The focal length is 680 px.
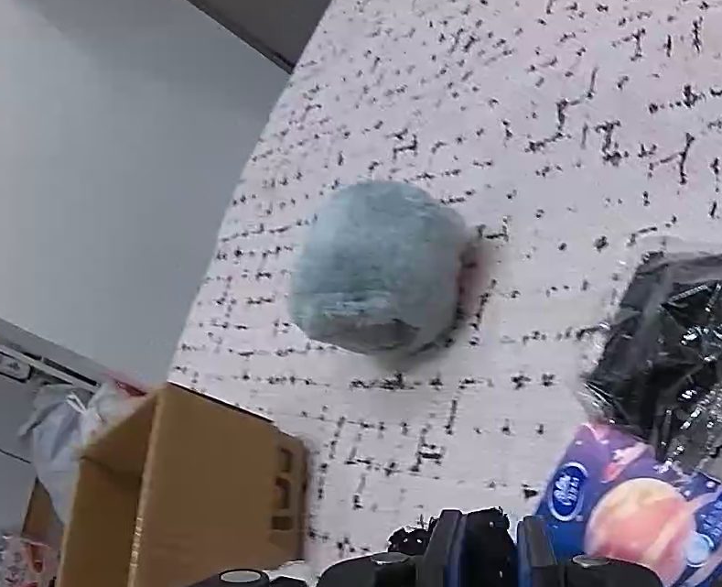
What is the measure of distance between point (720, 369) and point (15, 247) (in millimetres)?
1498

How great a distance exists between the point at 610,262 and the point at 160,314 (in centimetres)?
144.5

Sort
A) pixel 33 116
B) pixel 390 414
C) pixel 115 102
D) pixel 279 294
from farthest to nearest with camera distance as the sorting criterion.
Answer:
1. pixel 115 102
2. pixel 33 116
3. pixel 279 294
4. pixel 390 414

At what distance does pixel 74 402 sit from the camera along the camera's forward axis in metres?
1.524

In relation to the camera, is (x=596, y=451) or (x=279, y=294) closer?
(x=596, y=451)

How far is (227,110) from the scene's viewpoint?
173.2 cm

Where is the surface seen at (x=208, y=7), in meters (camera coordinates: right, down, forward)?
(-0.432, -0.761, 1.695)

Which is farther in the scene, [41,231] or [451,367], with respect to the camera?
[41,231]

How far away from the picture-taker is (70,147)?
4.837 ft

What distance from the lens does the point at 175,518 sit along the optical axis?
1.051ft

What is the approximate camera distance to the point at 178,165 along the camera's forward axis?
1641 mm

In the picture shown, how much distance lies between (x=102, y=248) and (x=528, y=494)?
1.444m

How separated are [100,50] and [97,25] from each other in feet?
0.234

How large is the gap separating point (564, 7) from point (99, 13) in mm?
1474

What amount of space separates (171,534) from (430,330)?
163 mm

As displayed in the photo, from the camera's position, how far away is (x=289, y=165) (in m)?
0.597

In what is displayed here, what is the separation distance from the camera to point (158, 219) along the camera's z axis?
1.601 metres

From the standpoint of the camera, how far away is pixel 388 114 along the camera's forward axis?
49.4cm

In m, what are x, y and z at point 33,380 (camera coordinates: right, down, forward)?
(-0.889, 0.206, 1.678)

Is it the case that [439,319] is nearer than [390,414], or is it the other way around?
[439,319]

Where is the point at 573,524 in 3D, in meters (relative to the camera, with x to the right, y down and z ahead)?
(0.067, 0.074, 0.202)

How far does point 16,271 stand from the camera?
1.382 metres

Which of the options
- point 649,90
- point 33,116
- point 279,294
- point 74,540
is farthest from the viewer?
point 33,116
